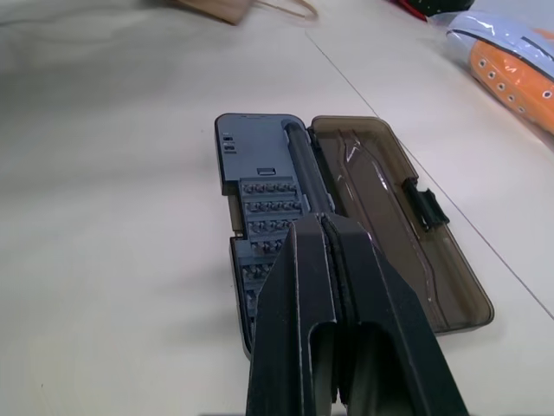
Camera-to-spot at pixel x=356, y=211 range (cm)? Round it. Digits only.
27
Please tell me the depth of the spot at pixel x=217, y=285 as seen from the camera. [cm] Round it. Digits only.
21
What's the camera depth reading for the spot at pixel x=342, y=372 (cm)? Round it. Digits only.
6
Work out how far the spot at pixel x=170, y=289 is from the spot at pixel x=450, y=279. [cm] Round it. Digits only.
19
